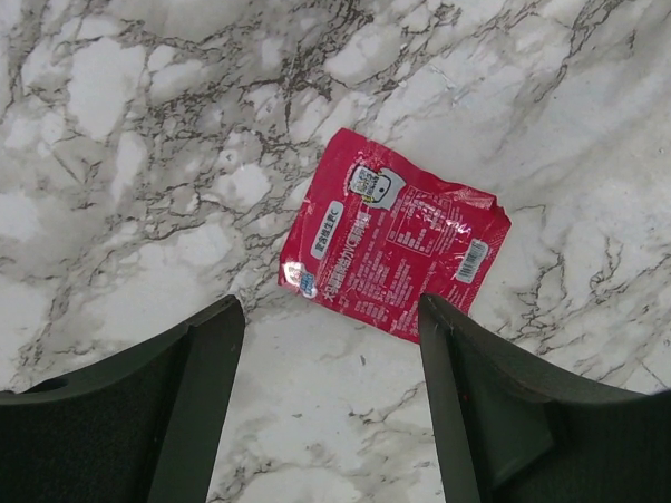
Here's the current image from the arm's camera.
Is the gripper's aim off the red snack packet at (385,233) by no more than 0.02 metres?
no
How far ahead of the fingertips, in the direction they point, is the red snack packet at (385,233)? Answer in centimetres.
6.7
